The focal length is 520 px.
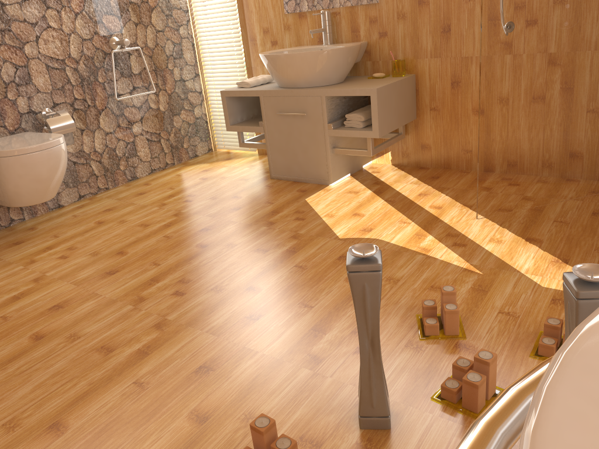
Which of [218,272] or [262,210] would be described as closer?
[218,272]

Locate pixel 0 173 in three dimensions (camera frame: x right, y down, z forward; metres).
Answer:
(-1.50, -0.25, 2.61)

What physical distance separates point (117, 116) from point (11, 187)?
3.40ft

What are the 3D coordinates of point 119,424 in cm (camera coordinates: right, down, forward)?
(-49, 54, 141)

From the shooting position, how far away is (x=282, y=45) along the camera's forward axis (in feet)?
11.7

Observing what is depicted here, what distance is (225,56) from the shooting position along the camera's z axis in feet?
12.7

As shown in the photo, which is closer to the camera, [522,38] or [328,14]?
[522,38]

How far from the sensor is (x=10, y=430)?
1428 mm

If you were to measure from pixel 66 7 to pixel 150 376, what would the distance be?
253cm

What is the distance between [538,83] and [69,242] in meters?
2.38

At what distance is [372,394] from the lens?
1254 mm

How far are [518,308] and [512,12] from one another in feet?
3.88

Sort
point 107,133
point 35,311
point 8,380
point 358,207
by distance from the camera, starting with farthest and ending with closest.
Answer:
point 107,133
point 358,207
point 35,311
point 8,380

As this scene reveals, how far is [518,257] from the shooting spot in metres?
2.04

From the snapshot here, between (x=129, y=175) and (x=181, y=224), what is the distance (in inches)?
43.1

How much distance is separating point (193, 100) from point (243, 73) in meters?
0.47

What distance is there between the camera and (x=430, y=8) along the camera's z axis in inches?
114

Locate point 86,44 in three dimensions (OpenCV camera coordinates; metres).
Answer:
(-1.34, -1.13, 3.26)

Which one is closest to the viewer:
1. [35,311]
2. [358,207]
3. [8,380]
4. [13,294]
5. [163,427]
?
[163,427]

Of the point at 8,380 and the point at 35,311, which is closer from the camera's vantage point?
the point at 8,380

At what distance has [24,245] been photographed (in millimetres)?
2748

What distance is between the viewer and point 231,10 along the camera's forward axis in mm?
3690

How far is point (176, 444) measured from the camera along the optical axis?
4.31ft
